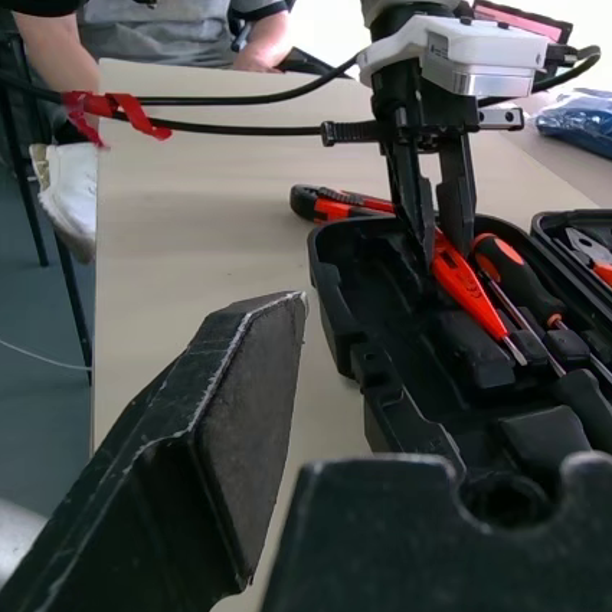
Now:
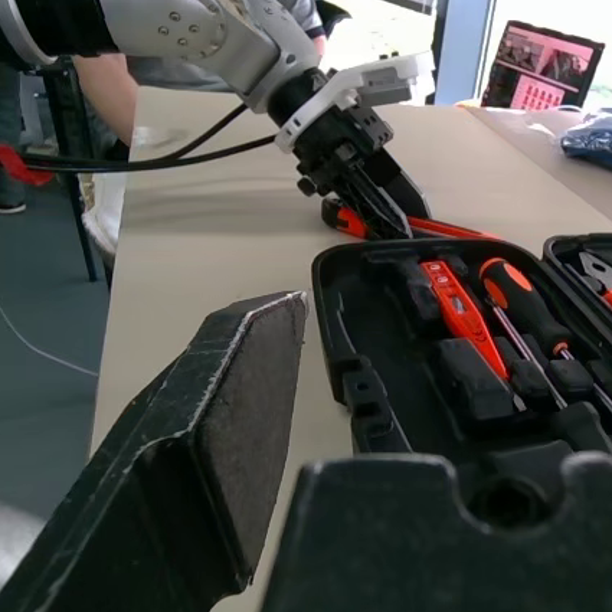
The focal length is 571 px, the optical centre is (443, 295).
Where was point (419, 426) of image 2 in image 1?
[426, 395]
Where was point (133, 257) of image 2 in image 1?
[116, 233]
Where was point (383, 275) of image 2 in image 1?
[376, 251]
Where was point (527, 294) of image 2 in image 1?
[520, 268]
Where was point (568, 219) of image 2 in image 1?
[548, 197]
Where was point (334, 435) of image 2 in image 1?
[339, 407]
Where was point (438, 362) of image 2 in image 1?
[438, 334]
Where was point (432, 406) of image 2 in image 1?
[435, 377]
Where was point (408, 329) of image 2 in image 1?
[404, 303]
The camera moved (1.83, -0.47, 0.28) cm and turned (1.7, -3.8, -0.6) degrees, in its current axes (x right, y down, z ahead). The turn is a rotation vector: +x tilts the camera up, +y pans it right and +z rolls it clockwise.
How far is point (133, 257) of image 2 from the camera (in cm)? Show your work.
Same point in image 1: (116, 233)
Lens distortion: small
Without the rotation = (116, 233) rotated by (-1.7, 3.8, 0.6) degrees = (166, 249)
Parallax in x = 166 − 133 = 33 px
Pixels from centre = 166 − 443 = -277 px
Depth = (focal length × move right − pixels from centre × move ahead) / parallax = (571 × 1.83 − (-277) × 0.28) / 33 = (1044.93 − (-77.56)) / 33 = 1122.49 / 33 = 34.0 cm
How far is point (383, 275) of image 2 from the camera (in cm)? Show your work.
Same point in image 1: (376, 251)
Lens distortion: small
Without the rotation = (376, 251) rotated by (-1.7, 3.8, 0.6) degrees = (415, 268)
Parallax in x = 415 − 383 = 32 px
Pixels from centre = 415 − 443 = -28 px
Depth = (focal length × move right − pixels from centre × move ahead) / parallax = (571 × 1.83 − (-28) × 0.28) / 32 = (1044.93 − (-7.84)) / 32 = 1052.77 / 32 = 32.9 cm
